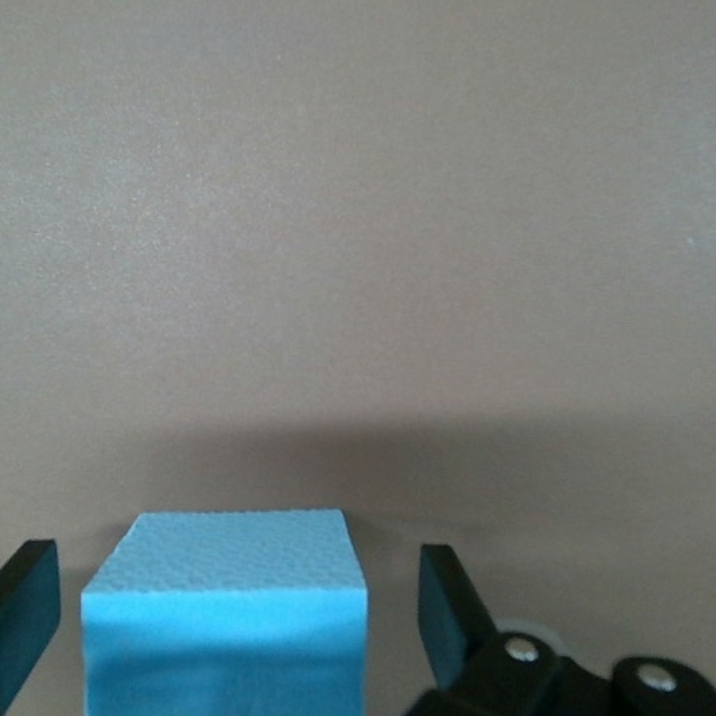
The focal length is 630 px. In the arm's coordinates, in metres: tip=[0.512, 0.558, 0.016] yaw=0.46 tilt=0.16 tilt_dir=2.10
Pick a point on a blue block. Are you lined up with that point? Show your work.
Blue block: pixel (224, 617)
Where the gripper would land: (244, 557)
Gap right in the image: about -0.001 m
Gap up in the image: about 0.003 m
Image right, in the arm's axes = (cos(yaw), sin(yaw)) = (cos(0.46), sin(0.46)) = (0.896, 0.444)
Image up, in the arm's axes = (-sin(yaw), cos(yaw)) = (-0.444, 0.896)
Move = gap right * image right + gap up * image up = -0.001 * (0.896, 0.444) + 0.003 * (-0.444, 0.896) = (-0.002, 0.002) m
Goal = tip + move = (0.512, 0.558) + (-0.002, 0.002) = (0.510, 0.560) m
Distance to move = sqrt((-0.002)^2 + 0.002^2) = 0.003 m
Lined up (within 0.02 m)? 0.003 < 0.02, so yes
